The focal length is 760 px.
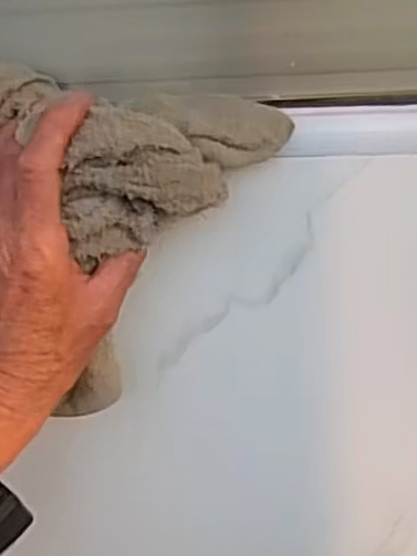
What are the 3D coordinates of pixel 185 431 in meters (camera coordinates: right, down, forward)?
(-0.014, 0.092, 0.474)

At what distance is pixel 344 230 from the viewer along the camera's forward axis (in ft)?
1.367

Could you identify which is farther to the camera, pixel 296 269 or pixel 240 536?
pixel 240 536

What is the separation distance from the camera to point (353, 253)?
1.388 ft

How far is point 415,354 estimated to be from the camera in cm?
44.9

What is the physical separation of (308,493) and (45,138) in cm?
27.8

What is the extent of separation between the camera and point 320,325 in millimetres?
442

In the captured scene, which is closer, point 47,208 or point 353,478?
point 47,208

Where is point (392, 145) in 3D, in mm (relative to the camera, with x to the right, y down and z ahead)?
(94, -69, 395)

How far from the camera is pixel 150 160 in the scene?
34.7 cm

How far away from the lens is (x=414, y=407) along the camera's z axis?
463 mm

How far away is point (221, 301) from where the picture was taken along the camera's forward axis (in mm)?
432

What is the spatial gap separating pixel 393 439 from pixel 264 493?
8.6cm

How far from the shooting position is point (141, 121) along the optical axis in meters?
0.349

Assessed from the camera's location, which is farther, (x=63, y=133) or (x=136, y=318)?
(x=136, y=318)

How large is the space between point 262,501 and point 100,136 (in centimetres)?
26.6

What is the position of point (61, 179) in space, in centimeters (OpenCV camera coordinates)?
(-6.9, -4.6, 35.2)

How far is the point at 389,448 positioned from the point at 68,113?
278 millimetres

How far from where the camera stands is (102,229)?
361mm

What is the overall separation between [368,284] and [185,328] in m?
0.106

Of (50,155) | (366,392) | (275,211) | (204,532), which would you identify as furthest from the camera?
(204,532)

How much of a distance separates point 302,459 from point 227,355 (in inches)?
3.34

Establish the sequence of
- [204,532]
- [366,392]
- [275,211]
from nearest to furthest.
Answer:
[275,211] < [366,392] < [204,532]
